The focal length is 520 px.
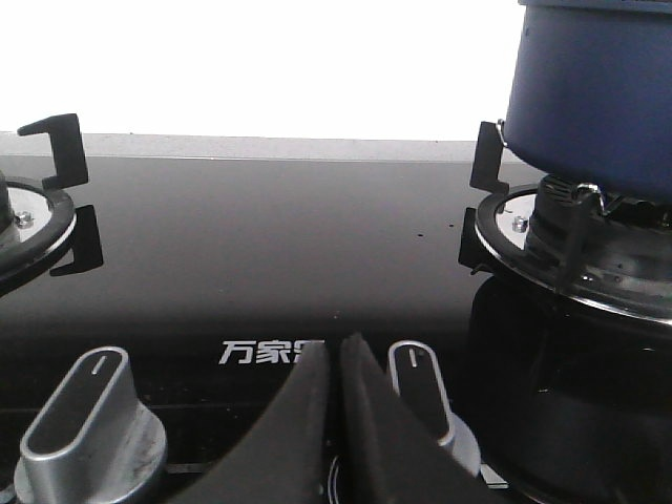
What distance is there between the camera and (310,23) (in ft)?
1.676

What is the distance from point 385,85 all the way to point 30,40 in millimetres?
348

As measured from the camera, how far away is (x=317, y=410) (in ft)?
0.274

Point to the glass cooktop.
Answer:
(263, 252)

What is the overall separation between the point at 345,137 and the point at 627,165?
1.160ft

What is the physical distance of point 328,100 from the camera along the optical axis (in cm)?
54.5

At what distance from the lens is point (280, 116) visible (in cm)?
55.0

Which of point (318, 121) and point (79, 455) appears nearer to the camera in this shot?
point (79, 455)

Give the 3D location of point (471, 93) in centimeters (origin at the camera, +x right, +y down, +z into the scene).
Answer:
(14.4, -14.6, 55.2)

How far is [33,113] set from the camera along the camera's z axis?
533 millimetres

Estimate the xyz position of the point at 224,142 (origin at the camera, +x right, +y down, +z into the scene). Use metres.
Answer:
(-0.116, -0.092, 0.536)

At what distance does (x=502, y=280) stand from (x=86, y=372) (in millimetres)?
224

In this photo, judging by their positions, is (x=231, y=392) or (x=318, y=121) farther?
(x=318, y=121)

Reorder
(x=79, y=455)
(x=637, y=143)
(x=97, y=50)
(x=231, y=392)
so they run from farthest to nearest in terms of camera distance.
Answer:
(x=97, y=50) → (x=637, y=143) → (x=231, y=392) → (x=79, y=455)

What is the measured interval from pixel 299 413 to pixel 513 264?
0.794ft

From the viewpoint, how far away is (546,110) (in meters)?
0.266

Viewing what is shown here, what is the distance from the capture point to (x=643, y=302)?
269mm

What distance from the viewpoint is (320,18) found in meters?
0.509
